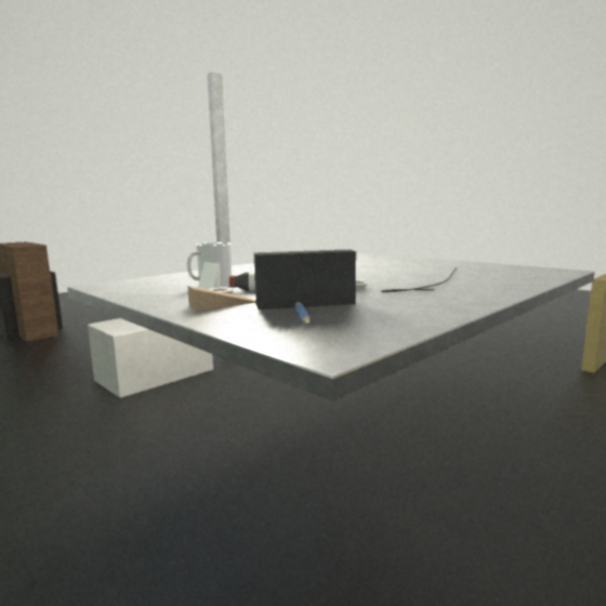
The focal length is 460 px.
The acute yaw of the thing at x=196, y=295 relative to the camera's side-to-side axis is 29 degrees.
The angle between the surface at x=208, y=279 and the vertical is 22 degrees.
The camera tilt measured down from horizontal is 12 degrees.
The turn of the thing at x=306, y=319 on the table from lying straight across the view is 83 degrees.
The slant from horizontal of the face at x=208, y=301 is 90 degrees.
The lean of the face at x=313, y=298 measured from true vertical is 0 degrees.
